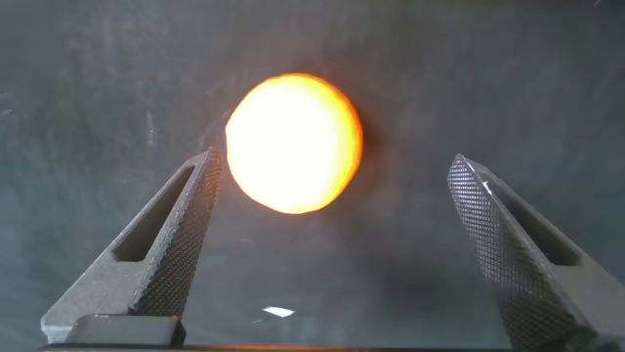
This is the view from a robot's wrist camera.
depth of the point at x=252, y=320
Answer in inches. About 10.2 inches.
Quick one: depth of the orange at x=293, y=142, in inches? About 6.1 inches.
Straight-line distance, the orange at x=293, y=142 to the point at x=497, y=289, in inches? About 4.0 inches.
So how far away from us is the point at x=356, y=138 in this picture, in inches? About 6.4 inches.
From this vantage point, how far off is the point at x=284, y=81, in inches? About 6.2 inches.
